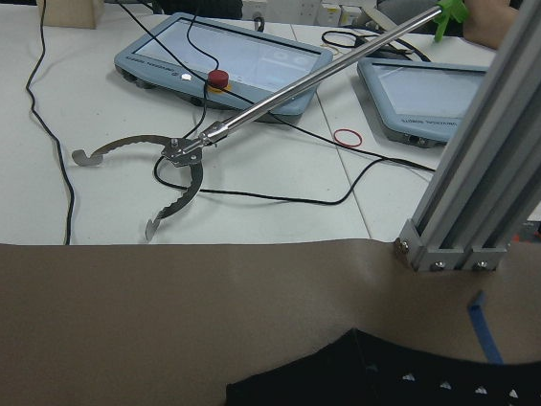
Input: So how far away from us is the spot at <57, 147> in this picture? (Unit: cm) Digits only.
Output: 52.9
Input: distance the spot at <57, 147> and the spot at <131, 371>
(Unit: cm) Digits only.
Output: 37.3
Input: Is the spot at <66, 145> at a shallower depth than the spot at <131, 371>?
Output: nope
Input: Determine the distance from the spot at <245, 237> to the spot at <164, 109>. (Unit: cm) Digits only.
Output: 26.0
Input: If you measured from the camera, would the spot at <192, 102> or the spot at <395, 362> be closer?
Output: spot at <395, 362>
Input: Does the spot at <245, 237> lie farther from the camera than the spot at <164, 109>?
Output: nope
